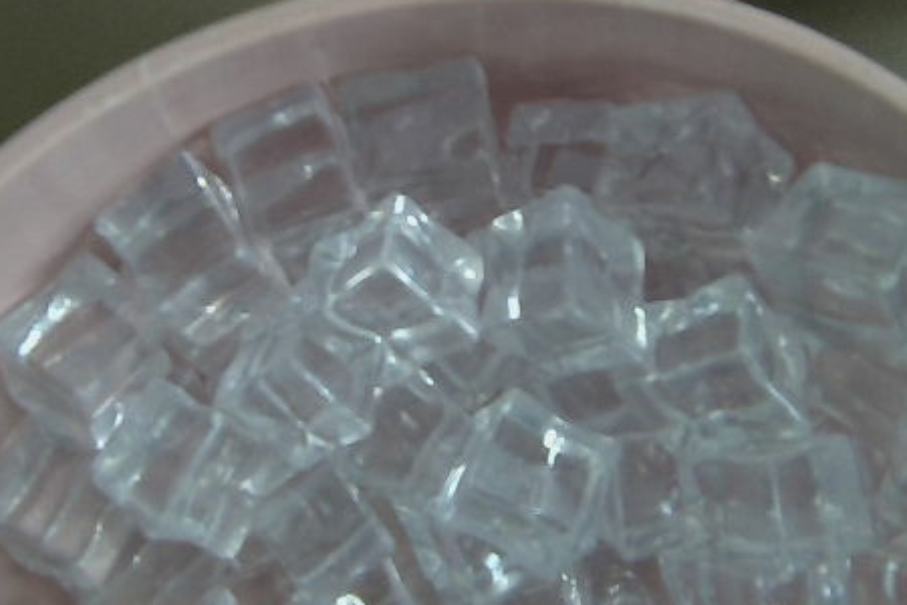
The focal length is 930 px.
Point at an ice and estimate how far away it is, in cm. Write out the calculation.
Pixel: (281, 146)
Edges: (238, 207), (349, 159)
Size in the image = sqrt((349 - 238)^2 + (207 - 159)^2) = 121 px
Real size: about 2.0 cm
Depth = focal length * real size / size in the image = 930 * 2.0 / 121 = 15.4 cm
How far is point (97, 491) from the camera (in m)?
0.169
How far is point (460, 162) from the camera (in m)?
0.159
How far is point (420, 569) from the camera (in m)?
0.173
